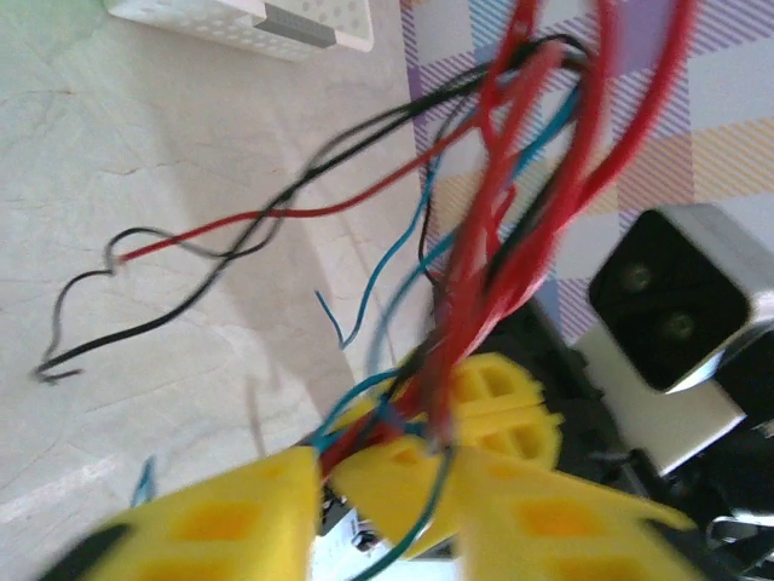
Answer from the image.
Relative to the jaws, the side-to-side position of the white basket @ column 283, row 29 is 6.6 centimetres to the left.
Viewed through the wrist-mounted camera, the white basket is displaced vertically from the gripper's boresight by 9.2 centimetres up.
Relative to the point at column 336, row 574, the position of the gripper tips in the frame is higher.
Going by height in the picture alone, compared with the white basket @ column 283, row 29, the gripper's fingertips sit lower.
